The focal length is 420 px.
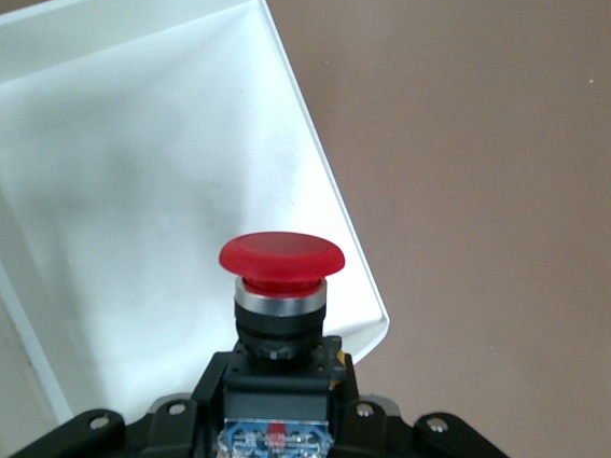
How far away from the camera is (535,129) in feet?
1.509

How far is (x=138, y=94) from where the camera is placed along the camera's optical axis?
28.9cm

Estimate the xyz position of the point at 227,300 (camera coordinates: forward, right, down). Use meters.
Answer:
(0.299, -0.055, 0.051)

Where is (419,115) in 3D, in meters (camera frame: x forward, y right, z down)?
(0.448, 0.124, -0.123)

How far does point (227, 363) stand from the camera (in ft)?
0.444

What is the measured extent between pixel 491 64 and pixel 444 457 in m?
0.462

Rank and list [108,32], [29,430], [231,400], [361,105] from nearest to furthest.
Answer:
[231,400] < [108,32] < [29,430] < [361,105]

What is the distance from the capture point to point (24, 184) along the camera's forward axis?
282 mm

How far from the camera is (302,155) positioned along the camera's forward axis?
0.986ft

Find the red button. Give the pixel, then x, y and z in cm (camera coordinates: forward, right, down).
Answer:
(280, 258), at (12.9, -0.8, 0.9)

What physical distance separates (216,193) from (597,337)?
0.460 metres

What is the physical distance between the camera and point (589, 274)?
0.467 m

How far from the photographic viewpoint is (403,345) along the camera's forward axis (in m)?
0.451

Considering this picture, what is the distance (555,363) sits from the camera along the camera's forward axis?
1.528 feet

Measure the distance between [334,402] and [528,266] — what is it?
16.27 inches

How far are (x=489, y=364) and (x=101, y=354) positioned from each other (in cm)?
39.1

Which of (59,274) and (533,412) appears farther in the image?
(533,412)

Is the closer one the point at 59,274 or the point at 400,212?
the point at 59,274
